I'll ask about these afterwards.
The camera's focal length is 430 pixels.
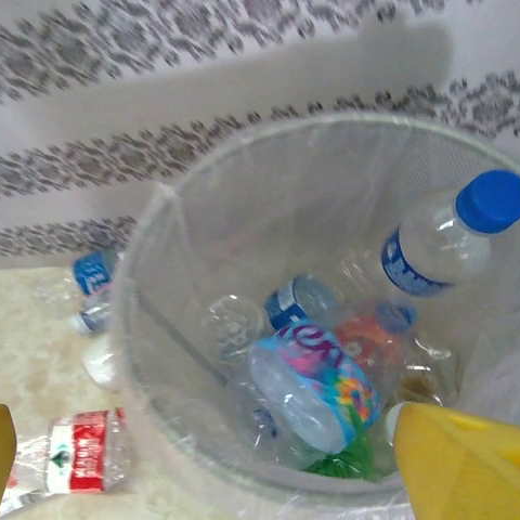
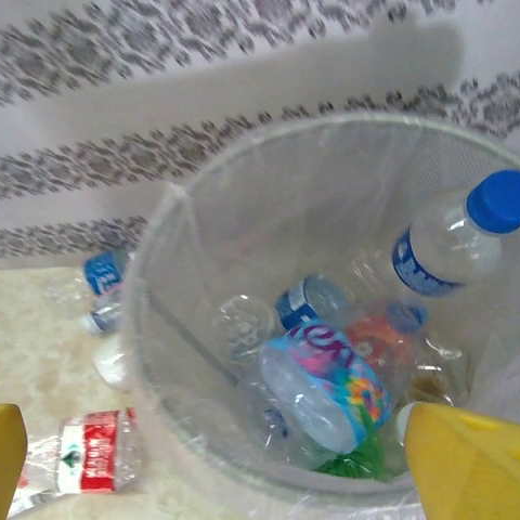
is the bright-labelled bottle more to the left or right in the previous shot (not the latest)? right
